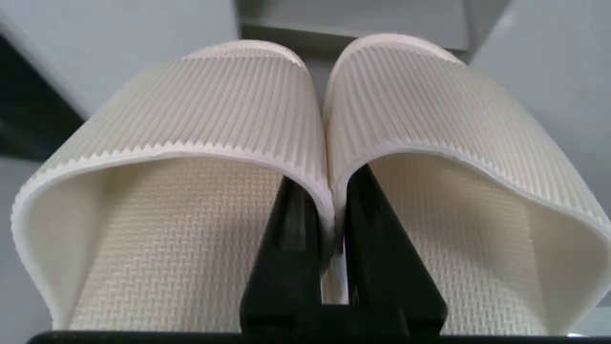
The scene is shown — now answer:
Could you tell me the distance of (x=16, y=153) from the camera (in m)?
0.608

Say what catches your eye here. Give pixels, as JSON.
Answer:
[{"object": "white slippers", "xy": [191, 124]}]

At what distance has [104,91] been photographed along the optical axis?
40.3cm

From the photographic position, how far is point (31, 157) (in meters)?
0.635
